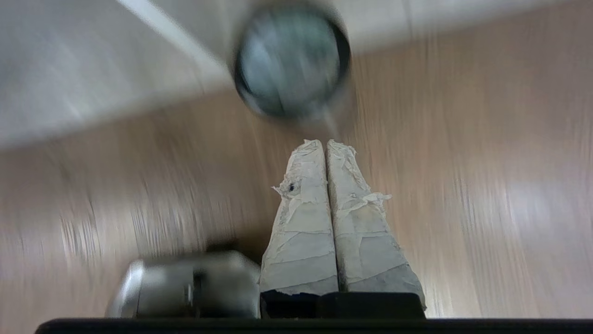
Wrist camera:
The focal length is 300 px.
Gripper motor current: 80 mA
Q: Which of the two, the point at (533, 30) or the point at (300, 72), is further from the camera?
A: The point at (533, 30) is further away.
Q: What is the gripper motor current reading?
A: 80 mA
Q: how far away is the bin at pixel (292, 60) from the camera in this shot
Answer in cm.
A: 56.8 cm.
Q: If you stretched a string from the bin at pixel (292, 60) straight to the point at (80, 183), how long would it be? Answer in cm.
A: Approximately 80.7 cm.
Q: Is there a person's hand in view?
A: No, there isn't.
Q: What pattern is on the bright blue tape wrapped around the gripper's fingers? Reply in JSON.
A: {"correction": "The tape on the fingers is pale off-white, not bright blue.", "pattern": "none, just wrinkles and worn edges"}
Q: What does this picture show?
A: A gripper with two fingers wrapped in worn, pale tape points over a brown wood-look floor, with a blurry, dark-rimmed round container ahead and a blurry silvery object at the lower left.
